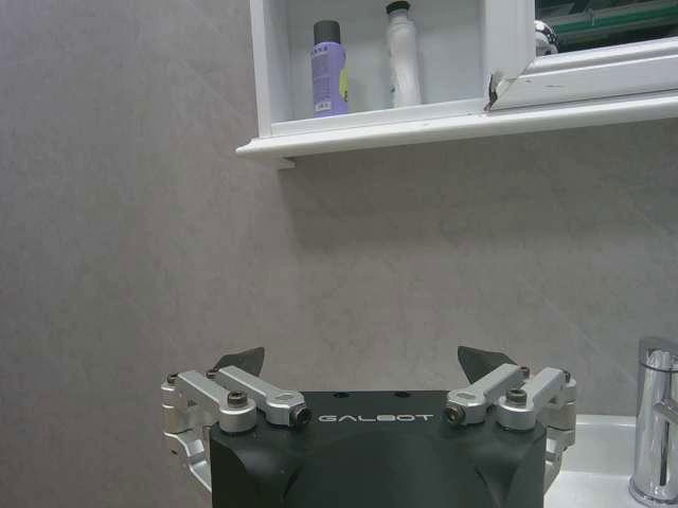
sensor-to-point at x=270, y=312 distance - 0.64 m
true distance the point at x=265, y=52 to the point at x=270, y=312 - 0.36 m
the point at x=265, y=52 z distance from camera - 0.50 m
